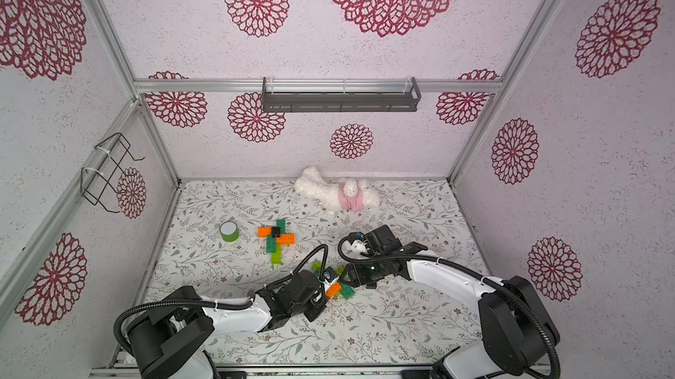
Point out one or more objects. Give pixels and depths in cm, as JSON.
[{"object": "dark green lego brick", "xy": [270, 240], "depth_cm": 100.9}, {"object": "green tape roll", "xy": [229, 232], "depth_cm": 100.4}, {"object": "white pink plush toy", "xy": [350, 194], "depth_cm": 101.7}]
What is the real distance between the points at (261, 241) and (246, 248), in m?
0.056
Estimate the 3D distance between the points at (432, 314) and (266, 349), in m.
0.502
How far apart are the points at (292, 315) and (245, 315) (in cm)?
18.0
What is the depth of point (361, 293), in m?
0.922
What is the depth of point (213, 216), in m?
1.115
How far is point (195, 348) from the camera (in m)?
0.458
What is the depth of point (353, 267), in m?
0.781
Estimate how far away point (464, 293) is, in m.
0.515
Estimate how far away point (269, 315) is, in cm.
60.7
